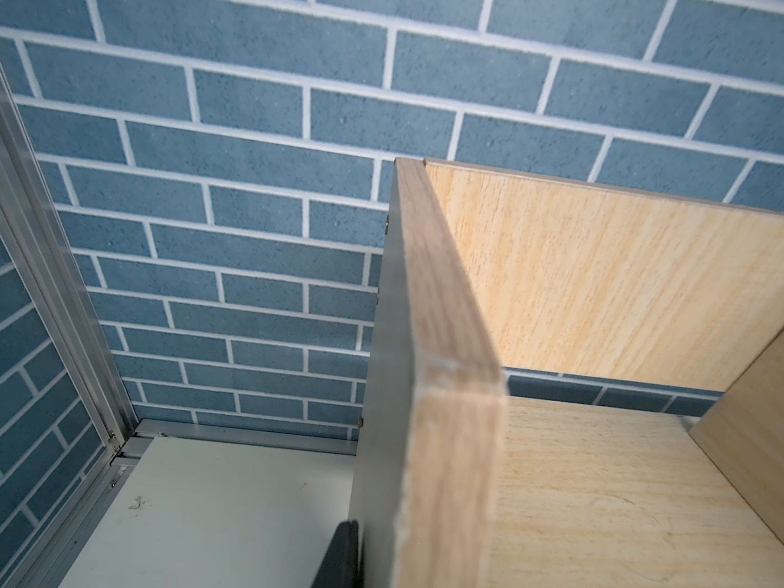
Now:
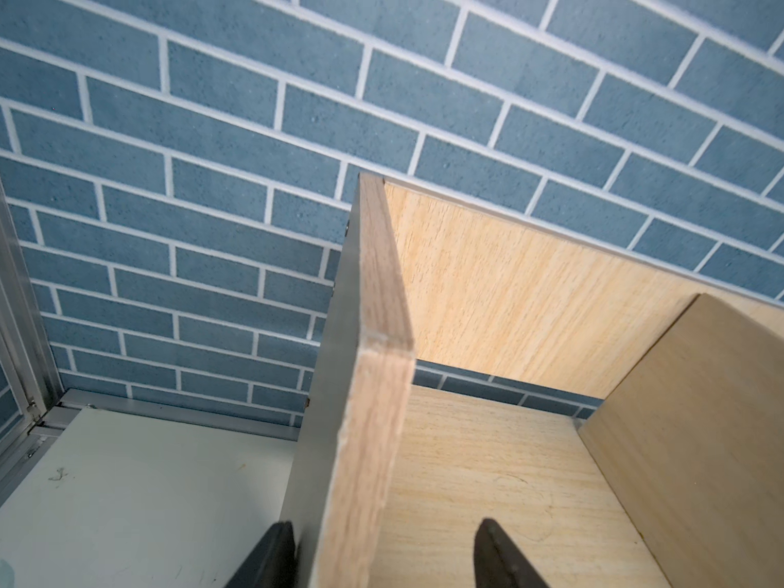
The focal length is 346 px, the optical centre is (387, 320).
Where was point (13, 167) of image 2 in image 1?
[74, 219]
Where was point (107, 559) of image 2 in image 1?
[186, 587]
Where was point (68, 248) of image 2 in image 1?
[127, 288]
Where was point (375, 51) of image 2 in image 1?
[400, 33]
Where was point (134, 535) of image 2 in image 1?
[208, 561]
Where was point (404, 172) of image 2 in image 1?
[444, 158]
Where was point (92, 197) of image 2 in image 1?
[142, 236]
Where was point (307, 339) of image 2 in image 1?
[356, 350]
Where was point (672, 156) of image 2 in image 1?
[777, 81]
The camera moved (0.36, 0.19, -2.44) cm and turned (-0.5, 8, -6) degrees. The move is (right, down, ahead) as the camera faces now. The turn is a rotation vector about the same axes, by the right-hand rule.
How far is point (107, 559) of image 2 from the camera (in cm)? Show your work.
Match in image 1: (186, 587)
Lens distortion: small, but non-square pixels can throw off triangulation
Estimated depth: about 32.5 cm
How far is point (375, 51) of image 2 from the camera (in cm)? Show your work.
Match in image 1: (400, 33)
Lens distortion: small, but non-square pixels can throw off triangulation
Estimated depth: about 27.8 cm
